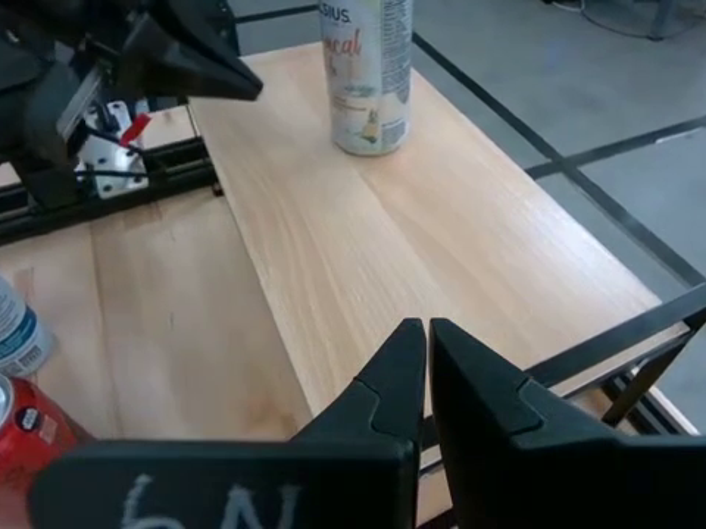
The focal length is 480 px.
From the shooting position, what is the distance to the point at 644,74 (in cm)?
234.5

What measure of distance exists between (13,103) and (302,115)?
24.5 cm

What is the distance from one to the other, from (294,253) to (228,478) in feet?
0.82

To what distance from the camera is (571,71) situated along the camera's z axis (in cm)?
239.5

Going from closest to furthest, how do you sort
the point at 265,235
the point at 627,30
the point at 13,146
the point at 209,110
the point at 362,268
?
the point at 362,268, the point at 265,235, the point at 209,110, the point at 13,146, the point at 627,30

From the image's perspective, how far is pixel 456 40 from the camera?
2668mm

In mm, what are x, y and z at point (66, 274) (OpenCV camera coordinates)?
(-274, 9, 479)

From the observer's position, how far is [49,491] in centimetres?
3.8

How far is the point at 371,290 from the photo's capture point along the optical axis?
0.865 ft

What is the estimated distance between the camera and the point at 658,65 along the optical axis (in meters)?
2.41

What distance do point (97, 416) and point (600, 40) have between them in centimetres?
308.0

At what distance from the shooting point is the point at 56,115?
0.800ft

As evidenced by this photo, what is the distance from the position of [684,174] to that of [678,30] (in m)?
1.44

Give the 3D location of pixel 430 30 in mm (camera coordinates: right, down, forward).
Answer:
(456, -1378, 2764)

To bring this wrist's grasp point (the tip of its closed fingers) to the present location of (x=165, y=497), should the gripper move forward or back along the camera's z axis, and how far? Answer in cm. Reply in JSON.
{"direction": "back", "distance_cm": 7.0}

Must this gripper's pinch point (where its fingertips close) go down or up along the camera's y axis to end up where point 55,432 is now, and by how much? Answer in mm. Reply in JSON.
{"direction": "down", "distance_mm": 76}

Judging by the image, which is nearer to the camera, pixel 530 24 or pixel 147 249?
pixel 147 249

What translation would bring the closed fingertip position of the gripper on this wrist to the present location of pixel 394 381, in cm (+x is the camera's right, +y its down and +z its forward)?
(-1.2, 0.0, -3.5)

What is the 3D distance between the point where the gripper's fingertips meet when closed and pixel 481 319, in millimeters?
147

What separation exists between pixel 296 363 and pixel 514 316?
4.51 inches

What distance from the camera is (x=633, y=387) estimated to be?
0.960 ft

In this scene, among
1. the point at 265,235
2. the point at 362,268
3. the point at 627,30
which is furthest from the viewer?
the point at 627,30

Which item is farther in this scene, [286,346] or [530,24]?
[530,24]

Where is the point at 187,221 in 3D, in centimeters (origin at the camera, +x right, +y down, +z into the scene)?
(-17.4, -4.6, 52.1)

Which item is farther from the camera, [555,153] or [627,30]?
[627,30]

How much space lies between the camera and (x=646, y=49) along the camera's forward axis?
2.52m

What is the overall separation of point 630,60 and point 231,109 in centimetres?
276.8
